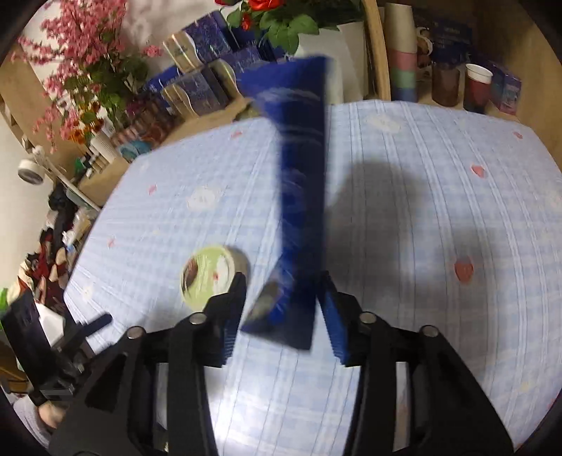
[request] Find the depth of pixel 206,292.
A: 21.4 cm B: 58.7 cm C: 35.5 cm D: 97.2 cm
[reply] A
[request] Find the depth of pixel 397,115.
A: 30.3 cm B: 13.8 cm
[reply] A
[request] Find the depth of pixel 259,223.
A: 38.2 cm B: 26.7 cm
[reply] B
